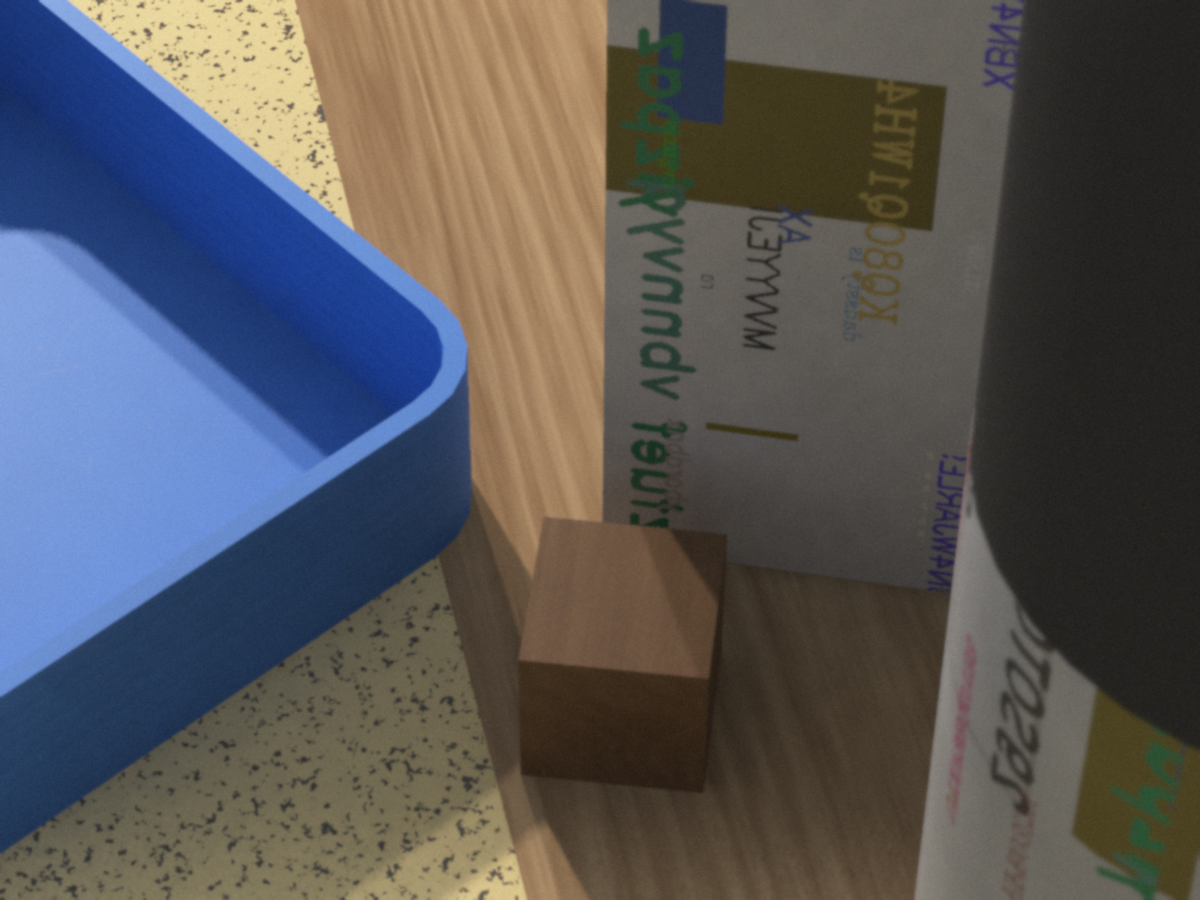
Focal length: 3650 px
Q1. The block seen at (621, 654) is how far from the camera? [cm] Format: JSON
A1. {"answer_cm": 54.7}

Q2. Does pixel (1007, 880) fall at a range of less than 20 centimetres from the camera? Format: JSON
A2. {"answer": false}

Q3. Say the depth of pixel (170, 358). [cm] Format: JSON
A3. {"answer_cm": 62.3}

